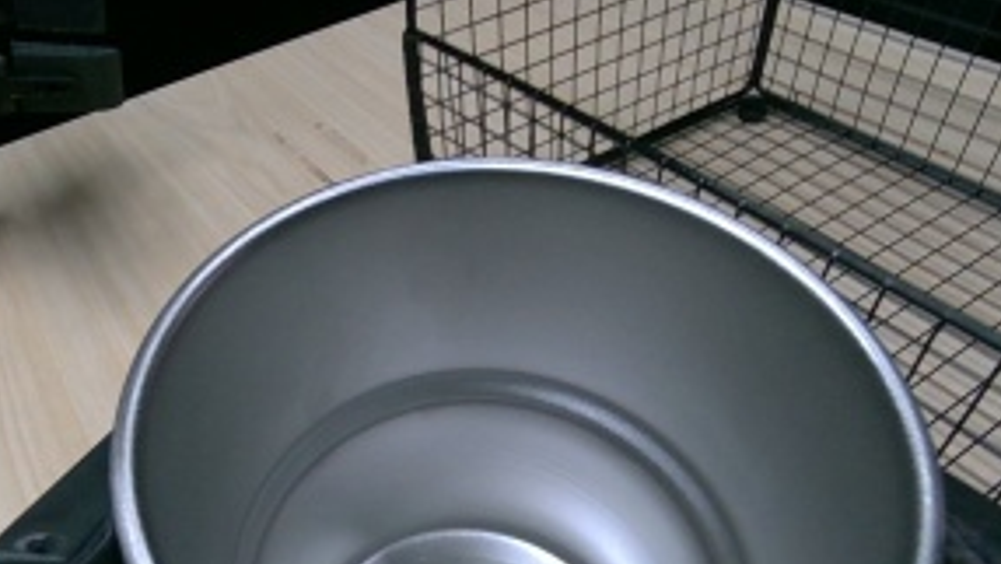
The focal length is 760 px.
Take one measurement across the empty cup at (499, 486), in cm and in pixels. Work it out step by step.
True size ~ 6.7 cm
Opposite edges: (113, 486), (939, 486)
Size in the image = 939 - 113 = 826 px
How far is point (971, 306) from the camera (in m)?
0.288
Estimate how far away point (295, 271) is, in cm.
8.6
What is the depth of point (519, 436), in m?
0.110
